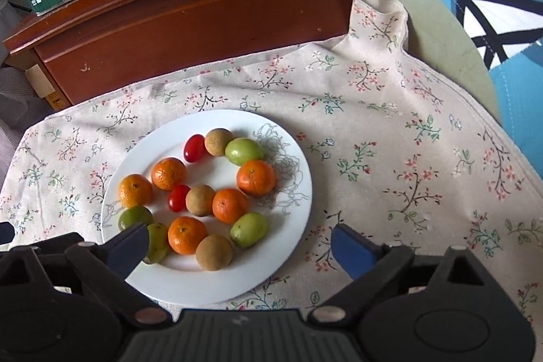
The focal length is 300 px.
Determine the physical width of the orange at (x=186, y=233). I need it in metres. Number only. 0.029
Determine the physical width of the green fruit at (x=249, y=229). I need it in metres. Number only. 0.031
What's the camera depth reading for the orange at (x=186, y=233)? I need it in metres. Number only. 0.235
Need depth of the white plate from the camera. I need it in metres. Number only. 0.229
